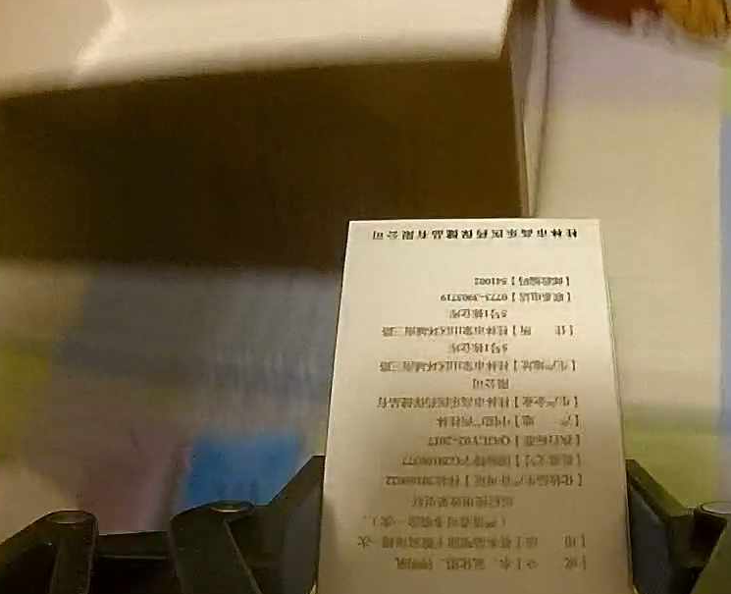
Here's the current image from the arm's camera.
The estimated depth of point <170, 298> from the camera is 339 mm.
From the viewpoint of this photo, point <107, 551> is 90 mm away.
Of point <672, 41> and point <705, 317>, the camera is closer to point <705, 317>.
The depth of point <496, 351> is 137 mm.
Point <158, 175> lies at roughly 287 mm from the camera.
